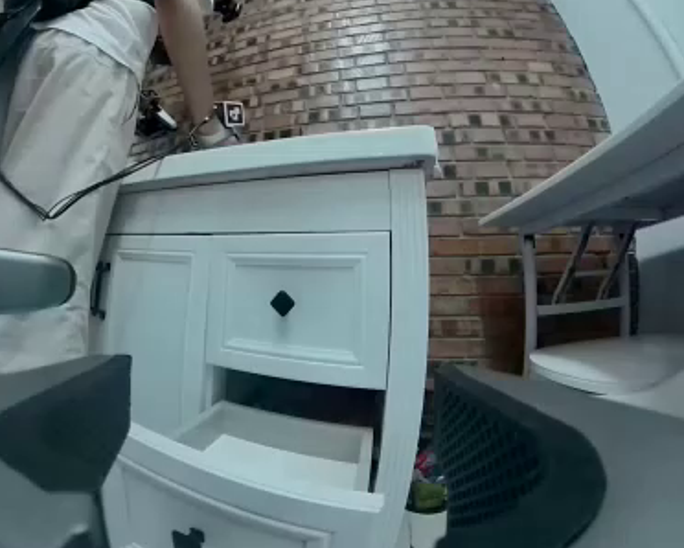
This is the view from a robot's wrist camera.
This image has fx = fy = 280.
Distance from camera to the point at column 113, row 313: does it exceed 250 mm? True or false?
True
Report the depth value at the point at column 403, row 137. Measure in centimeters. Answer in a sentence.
The distance between the lens and the point at column 403, row 137 is 36 cm.
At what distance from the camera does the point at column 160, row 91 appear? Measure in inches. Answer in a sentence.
In this image, the depth of the point at column 160, row 91 is roughly 40 in.
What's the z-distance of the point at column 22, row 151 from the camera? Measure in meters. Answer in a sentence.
From the lens, the point at column 22, row 151 is about 0.22 m away.
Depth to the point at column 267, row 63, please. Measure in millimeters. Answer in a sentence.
The point at column 267, row 63 appears at a camera distance of 937 mm.
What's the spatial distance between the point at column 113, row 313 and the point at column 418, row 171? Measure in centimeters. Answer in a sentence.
The straight-line distance between the point at column 113, row 313 and the point at column 418, row 171 is 63 cm.
